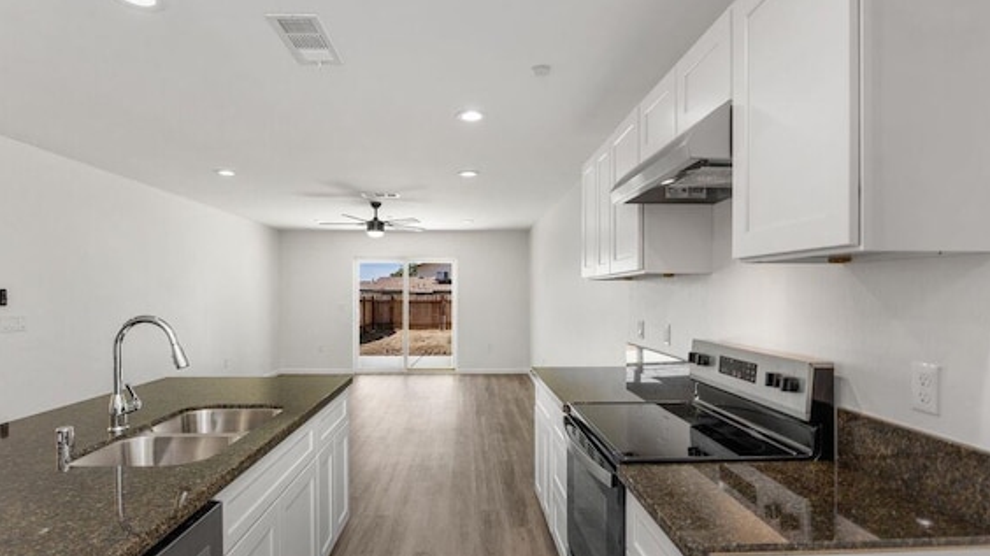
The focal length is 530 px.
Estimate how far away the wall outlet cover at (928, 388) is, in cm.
129.1
